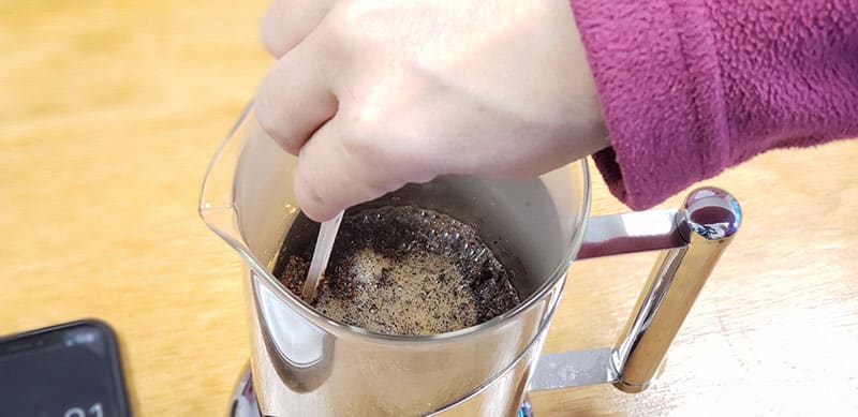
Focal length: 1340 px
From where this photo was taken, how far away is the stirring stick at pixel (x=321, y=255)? 42.9 centimetres
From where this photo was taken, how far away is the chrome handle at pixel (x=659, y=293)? 44.8 centimetres
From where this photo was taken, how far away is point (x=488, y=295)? 46.0 centimetres
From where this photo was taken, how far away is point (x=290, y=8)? 39.3 centimetres
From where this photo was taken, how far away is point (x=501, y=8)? 34.9 centimetres
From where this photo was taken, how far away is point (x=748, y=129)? 34.4 centimetres
